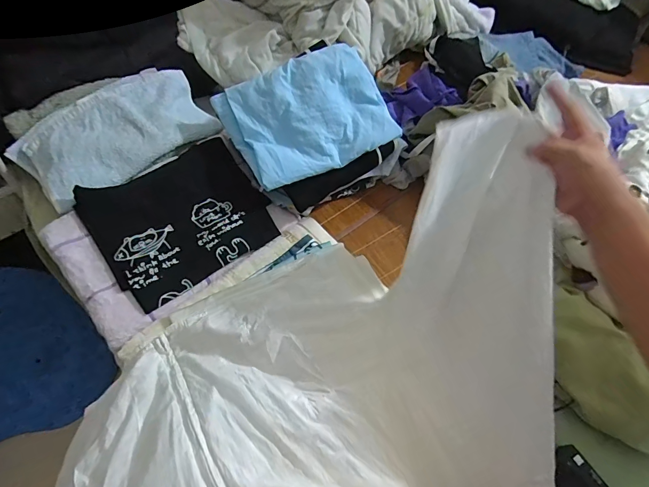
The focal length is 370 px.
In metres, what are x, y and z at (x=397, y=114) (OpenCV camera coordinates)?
(0.146, -0.257, 0.744)

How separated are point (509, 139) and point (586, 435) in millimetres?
425

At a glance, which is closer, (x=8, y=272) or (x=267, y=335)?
(x=267, y=335)

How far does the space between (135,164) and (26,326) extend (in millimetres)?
494

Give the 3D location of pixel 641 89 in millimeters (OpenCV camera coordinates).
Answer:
(667, -323, 785)

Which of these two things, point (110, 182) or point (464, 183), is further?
point (110, 182)

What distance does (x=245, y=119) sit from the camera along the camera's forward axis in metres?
0.630

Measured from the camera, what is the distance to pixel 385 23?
30.47 inches

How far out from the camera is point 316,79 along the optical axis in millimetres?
626

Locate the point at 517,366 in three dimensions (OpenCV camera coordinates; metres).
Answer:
(0.190, 0.121, 0.368)

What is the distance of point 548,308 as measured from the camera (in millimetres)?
360

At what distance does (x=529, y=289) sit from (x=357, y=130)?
37.5 cm

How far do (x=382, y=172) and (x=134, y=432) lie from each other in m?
0.555

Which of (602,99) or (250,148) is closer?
(250,148)

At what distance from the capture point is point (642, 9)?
3.395 feet

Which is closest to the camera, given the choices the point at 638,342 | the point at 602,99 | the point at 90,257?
the point at 638,342

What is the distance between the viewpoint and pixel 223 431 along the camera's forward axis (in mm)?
397

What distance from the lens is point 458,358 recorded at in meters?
0.401

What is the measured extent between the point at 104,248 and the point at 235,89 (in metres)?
0.336

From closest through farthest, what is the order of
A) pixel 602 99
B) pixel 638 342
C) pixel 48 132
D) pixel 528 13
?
pixel 638 342 < pixel 48 132 < pixel 602 99 < pixel 528 13

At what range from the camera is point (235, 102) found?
24.98 inches

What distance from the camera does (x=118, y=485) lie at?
385mm

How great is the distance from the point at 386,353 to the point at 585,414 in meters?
0.324
